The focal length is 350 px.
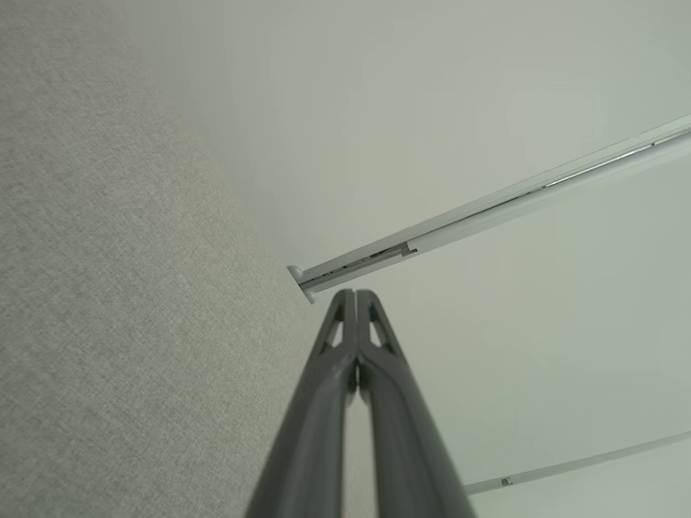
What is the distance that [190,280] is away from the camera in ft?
0.84

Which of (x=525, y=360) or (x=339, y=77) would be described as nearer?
(x=339, y=77)

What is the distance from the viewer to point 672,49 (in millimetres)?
563

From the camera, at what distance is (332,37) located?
594mm

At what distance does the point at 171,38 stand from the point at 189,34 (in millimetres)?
32

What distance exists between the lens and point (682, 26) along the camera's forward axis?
54.5 centimetres

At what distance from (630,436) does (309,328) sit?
3.955 feet

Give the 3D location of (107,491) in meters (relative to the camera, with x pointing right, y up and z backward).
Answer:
(-0.103, -0.101, -0.148)

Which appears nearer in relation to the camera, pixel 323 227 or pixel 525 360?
pixel 323 227

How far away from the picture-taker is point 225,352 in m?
0.25

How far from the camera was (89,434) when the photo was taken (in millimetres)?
152

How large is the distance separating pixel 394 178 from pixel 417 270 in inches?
8.52

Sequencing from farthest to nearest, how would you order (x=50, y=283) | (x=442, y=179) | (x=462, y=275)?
1. (x=462, y=275)
2. (x=442, y=179)
3. (x=50, y=283)

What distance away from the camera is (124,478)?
15.7 cm

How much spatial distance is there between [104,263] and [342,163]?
1.778 feet

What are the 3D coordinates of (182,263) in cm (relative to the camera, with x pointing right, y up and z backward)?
(-11.6, -0.3, -25.6)

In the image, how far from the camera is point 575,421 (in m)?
1.01

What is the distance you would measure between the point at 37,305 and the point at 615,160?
85.8cm

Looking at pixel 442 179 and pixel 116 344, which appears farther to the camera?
pixel 442 179

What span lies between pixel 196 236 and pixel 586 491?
1.50 meters

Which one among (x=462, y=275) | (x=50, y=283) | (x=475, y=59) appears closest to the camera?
(x=50, y=283)

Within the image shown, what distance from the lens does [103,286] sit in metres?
0.19

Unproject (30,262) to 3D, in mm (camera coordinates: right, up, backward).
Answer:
(-144, -2, -162)
